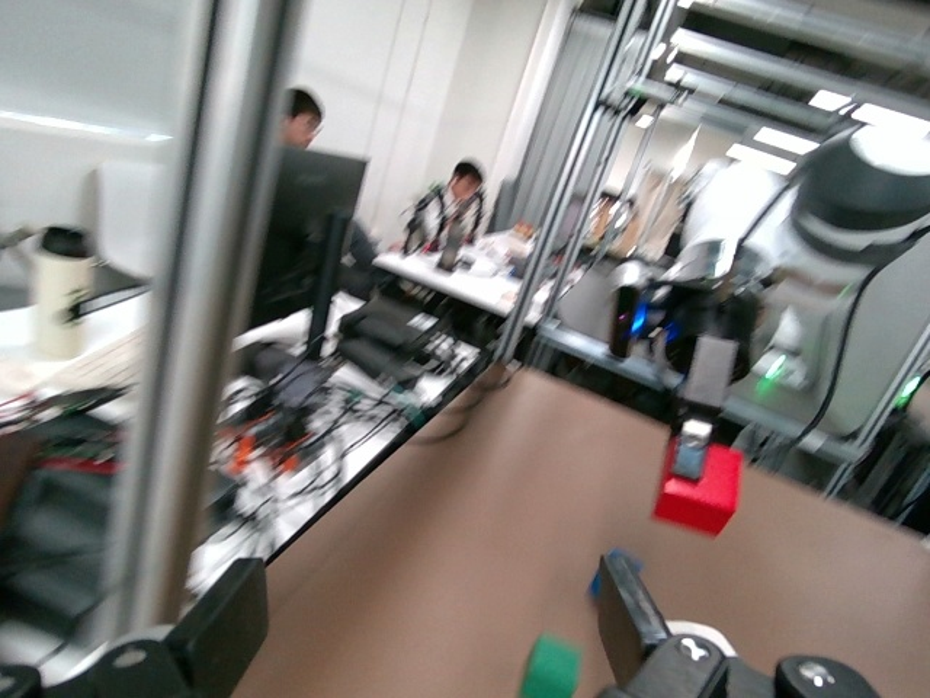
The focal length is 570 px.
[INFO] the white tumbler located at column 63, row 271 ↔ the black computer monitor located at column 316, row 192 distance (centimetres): 40.3
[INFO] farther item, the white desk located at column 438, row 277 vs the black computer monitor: white desk
